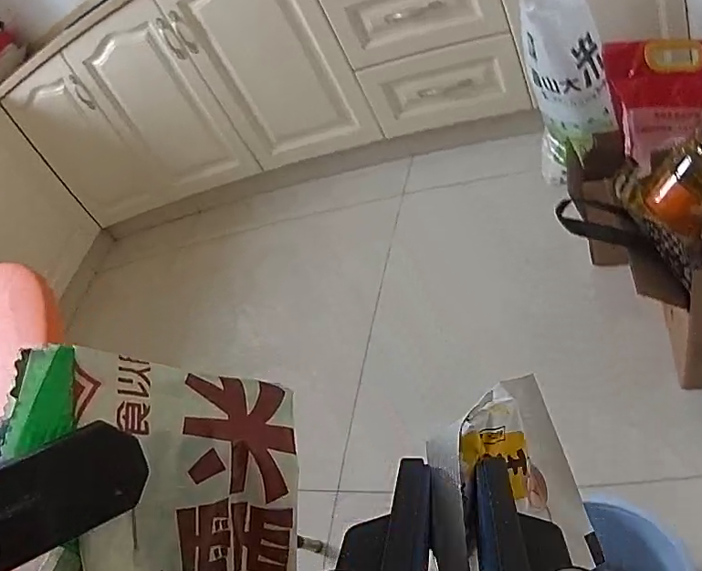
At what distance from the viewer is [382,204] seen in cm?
150.6

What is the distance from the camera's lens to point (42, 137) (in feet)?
5.975

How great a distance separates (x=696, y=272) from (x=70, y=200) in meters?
2.112

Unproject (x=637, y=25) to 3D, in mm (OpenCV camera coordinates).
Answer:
(636, -627, 1090)

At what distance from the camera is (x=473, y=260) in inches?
48.62

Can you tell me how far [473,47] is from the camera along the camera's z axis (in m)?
1.277

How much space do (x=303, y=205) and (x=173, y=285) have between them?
0.480 metres

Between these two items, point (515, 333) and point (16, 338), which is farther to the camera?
point (515, 333)

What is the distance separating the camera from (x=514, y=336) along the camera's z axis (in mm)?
1057

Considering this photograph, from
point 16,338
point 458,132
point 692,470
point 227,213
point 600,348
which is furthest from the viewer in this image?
point 227,213

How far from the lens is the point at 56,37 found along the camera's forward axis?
1.482 meters

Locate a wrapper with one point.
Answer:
[514, 442]

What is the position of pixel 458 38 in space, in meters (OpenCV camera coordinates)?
(0.242, -0.607, 1.267)

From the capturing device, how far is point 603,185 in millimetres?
861

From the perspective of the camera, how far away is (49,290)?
0.368 metres

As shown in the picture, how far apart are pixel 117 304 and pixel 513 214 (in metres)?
1.328

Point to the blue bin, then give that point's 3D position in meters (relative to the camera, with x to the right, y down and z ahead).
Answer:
[642, 552], at (0.340, 0.319, 0.552)

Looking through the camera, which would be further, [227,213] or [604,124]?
[227,213]

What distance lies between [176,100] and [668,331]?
146.3cm
